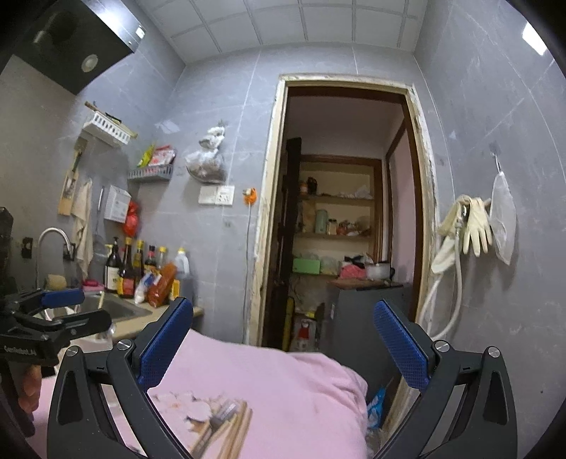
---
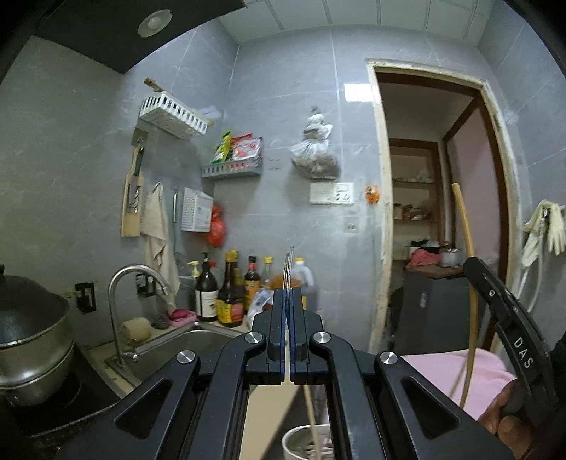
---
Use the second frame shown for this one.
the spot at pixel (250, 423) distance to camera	28.1 cm
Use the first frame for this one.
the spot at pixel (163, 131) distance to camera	107.3 cm
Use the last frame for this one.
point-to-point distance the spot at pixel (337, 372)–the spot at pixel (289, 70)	123.5 cm
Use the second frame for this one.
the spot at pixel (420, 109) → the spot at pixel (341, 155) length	156.6 cm
